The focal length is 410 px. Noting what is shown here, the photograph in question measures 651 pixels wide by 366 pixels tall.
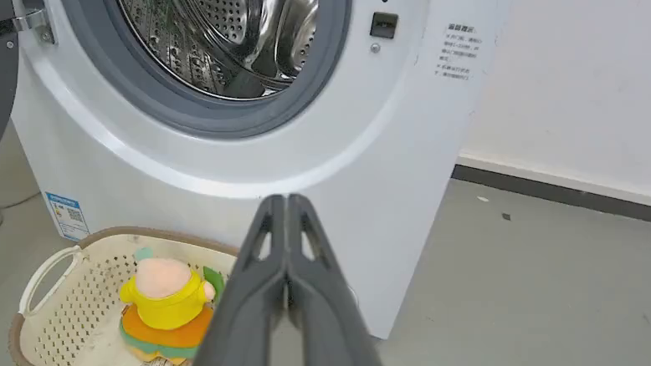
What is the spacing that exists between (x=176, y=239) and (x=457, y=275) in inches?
20.55

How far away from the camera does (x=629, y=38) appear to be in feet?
2.597

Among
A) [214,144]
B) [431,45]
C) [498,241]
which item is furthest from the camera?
[498,241]

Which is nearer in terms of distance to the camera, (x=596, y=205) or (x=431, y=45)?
(x=431, y=45)

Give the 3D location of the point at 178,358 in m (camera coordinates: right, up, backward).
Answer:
(-0.211, -0.253, -0.569)

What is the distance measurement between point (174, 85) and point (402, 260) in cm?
39.1

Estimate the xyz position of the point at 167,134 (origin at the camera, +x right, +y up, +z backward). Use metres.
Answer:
(-0.210, 0.065, -0.529)

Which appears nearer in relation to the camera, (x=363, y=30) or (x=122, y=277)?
(x=363, y=30)

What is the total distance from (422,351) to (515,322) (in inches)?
7.25

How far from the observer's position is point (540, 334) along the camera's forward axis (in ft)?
2.360

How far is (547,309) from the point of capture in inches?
29.97

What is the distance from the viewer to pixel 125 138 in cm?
55.0

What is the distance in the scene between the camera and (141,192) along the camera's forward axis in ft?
1.912

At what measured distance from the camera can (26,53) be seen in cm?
48.8

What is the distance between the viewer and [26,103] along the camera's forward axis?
1.767 ft

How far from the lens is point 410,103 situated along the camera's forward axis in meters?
0.408

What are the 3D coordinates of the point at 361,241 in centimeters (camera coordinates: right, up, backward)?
(4.5, -7.5, -53.0)

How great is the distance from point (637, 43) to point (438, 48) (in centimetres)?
64.3

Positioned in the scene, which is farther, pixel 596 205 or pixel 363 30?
pixel 596 205

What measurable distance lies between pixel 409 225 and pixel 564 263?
1.740ft

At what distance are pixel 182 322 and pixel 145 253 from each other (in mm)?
127

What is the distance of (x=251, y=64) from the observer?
33.93 inches

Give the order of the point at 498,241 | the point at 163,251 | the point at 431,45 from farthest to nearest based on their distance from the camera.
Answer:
the point at 498,241
the point at 163,251
the point at 431,45
